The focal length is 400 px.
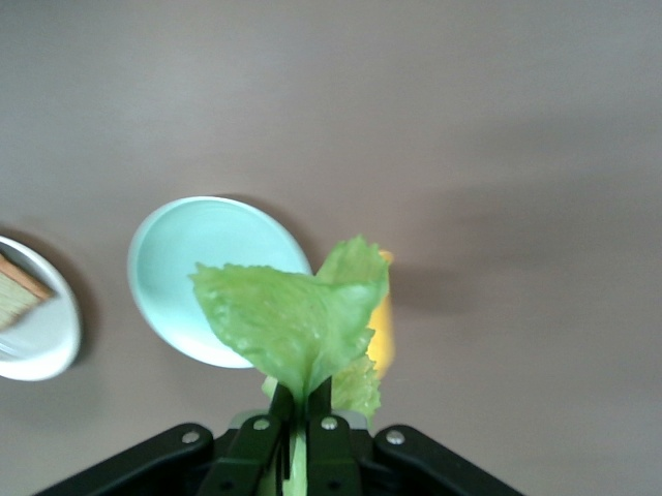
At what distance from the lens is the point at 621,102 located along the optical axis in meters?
0.335

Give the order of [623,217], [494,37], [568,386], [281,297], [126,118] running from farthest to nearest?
[568,386]
[126,118]
[623,217]
[494,37]
[281,297]

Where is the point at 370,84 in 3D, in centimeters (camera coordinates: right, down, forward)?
(3.3, -14.8, 35.6)

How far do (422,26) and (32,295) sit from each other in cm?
50.6

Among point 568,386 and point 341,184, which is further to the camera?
point 568,386

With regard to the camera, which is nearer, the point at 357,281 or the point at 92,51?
the point at 357,281

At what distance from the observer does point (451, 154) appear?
367 millimetres

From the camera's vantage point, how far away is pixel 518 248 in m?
0.389

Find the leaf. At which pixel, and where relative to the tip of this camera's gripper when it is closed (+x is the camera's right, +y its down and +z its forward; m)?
[301, 321], offset (-0.001, -0.033, -0.014)

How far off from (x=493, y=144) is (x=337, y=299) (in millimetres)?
274

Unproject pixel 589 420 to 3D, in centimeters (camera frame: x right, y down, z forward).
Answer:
(28.8, 19.2, 44.6)

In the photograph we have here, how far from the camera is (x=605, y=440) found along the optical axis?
45.3 cm

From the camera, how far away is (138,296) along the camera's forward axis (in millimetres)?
436

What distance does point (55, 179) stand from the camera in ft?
1.414

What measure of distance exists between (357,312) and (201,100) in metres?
0.311

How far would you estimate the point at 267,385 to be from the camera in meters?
0.168

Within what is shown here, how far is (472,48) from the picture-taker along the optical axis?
33.5 cm

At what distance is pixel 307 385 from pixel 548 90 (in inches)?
13.04

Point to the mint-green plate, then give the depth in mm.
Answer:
(178,258), 436 mm
